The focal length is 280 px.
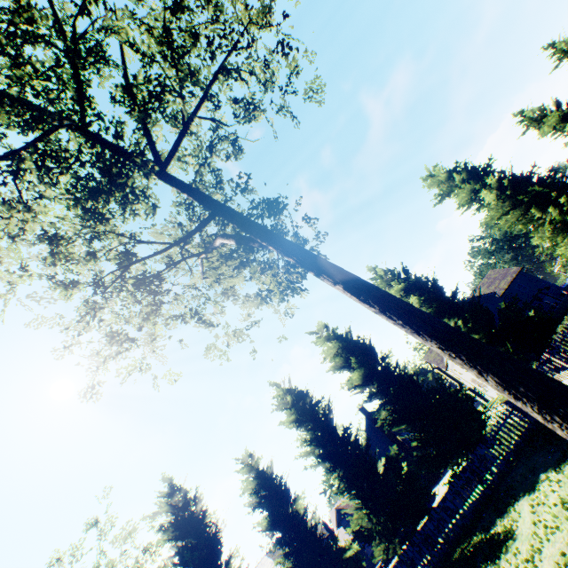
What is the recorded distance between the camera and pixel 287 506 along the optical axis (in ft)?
56.5

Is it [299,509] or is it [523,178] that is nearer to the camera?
[299,509]

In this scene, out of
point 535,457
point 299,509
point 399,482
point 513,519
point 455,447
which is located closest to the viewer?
point 513,519

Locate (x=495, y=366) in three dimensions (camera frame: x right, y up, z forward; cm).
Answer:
(374, -145, 501)

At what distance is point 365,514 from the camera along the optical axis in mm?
16016

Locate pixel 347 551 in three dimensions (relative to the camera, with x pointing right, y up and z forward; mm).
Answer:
(3420, -14420, 15305)

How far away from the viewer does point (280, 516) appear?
16.5 meters

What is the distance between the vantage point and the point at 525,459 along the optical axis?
440 inches

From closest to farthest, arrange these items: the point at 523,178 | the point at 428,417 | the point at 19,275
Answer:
the point at 19,275 < the point at 428,417 < the point at 523,178

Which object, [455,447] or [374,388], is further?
[374,388]

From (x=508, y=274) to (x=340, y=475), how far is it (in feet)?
160

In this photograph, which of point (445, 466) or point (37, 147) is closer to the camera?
point (37, 147)

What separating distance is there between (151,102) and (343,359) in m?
16.6

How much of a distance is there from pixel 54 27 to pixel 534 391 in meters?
15.4

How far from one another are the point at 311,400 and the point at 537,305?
4505 cm

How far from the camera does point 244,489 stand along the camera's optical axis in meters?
17.7

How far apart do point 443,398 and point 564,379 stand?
28.2 ft

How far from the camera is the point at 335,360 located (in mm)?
18953

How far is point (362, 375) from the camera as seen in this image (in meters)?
17.2

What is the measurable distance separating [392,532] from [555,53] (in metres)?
37.0

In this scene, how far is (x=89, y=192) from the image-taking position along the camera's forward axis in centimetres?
980

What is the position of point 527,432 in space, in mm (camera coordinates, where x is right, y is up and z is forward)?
(10749, -6559, 12531)

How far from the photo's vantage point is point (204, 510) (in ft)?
63.4
